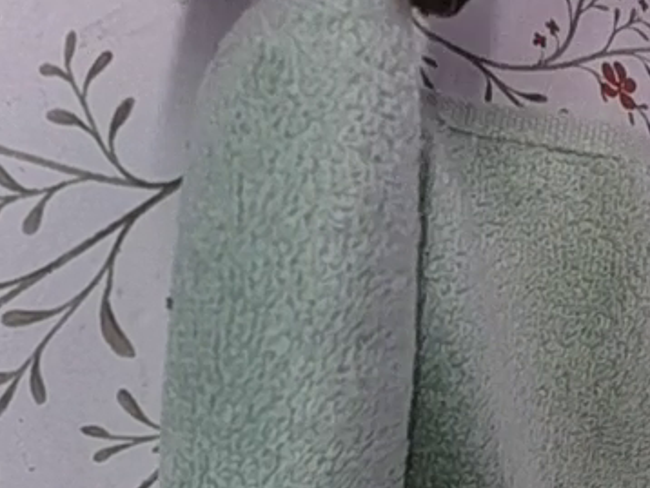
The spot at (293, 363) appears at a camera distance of 7.2 cm.
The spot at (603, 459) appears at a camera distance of 10.9 cm.
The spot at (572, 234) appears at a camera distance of 11.7 cm.
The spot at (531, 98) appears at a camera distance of 13.4 cm.
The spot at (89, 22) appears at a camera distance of 11.0 cm.
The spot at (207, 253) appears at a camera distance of 7.6 cm.
